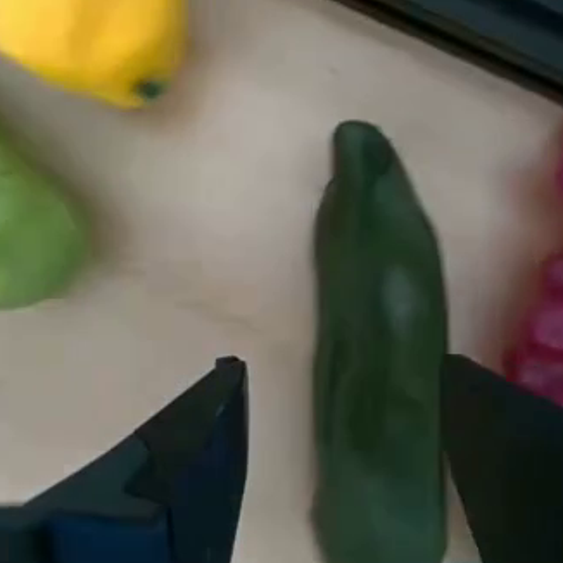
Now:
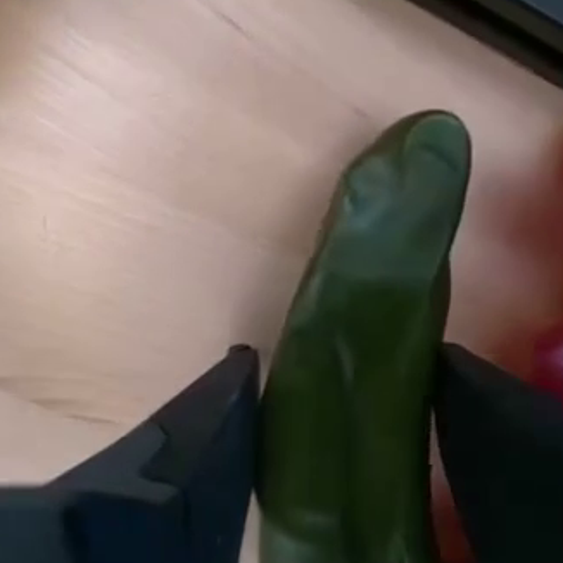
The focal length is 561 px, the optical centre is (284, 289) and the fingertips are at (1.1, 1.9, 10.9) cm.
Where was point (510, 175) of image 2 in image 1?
[526, 158]
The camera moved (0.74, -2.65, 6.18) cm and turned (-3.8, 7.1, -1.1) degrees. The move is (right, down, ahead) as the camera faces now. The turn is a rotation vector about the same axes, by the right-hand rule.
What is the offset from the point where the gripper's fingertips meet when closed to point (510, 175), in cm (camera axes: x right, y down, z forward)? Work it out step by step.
Match in image 1: (526, 158)
Lens distortion: small
Without the rotation = (526, 158) rotated by (3.8, -7.1, 1.1) degrees = (453, 129)
Disparity in x = 453 - 510 = -57 px
Pixels from centre = 453 - 284 = 169 px
Depth = (focal length * move right - pixels from centre * move ahead) / disparity = (561 * 0.74 - 169 * 6.18) / (-57) = (415.14 - 1044.42) / (-57) = -629.28 / (-57) = 11.0 cm
Right of the camera = (x - centre x) * depth / focal length = (510 - 284) * 11.0 / 561 = 4.4 cm
Down from the camera = (y - centre y) * depth / focal length = (175 - 289) * 11.0 / 561 = -2.2 cm
Offset = (right, down, depth) - fingertips = (4.4, -2.2, 11.0) - (1.1, 1.9, 10.9) = (3.3, -4.1, 0.1) cm
If I closed now, would that point be between the fingertips? no
